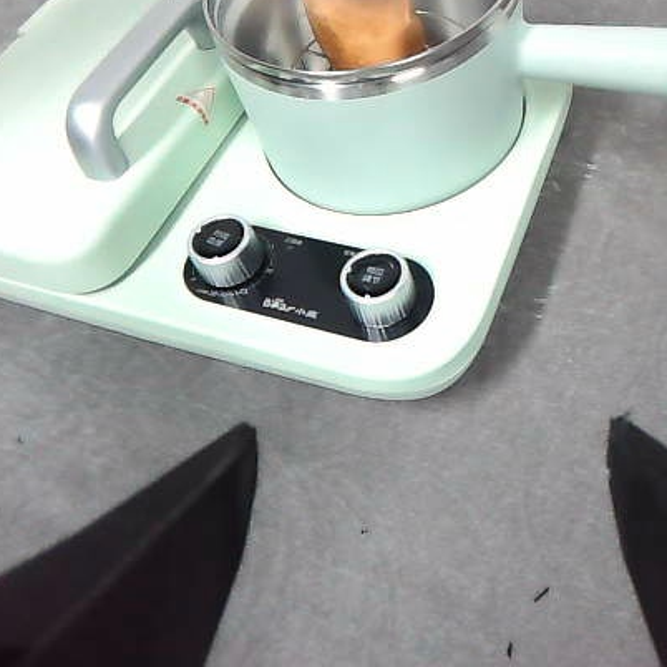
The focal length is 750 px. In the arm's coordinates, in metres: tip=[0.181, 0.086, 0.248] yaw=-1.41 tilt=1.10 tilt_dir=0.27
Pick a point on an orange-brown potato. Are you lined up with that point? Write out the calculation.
Orange-brown potato: pixel (360, 17)
Where the gripper would land if it went straight down: below the image
Offset right in the image: about -0.050 m
Offset up in the image: about 0.277 m
Image right, in the arm's axes = (cos(yaw), sin(yaw)) = (cos(-1.41), sin(-1.41)) = (0.160, -0.987)
Image up, in the arm's axes = (-sin(yaw), cos(yaw)) = (0.987, 0.160)
Move = offset right * image right + offset up * image up = -0.050 * (0.160, -0.987) + 0.277 * (0.987, 0.160) = (0.265, 0.094) m
New position = tip + move = (0.181, 0.086) + (0.265, 0.094) = (0.446, 0.180) m
Length of the move = sqrt(0.265^2 + 0.094^2) = 0.281 m
Lined up (within 0.02 m)? 0.281 >= 0.02, so no
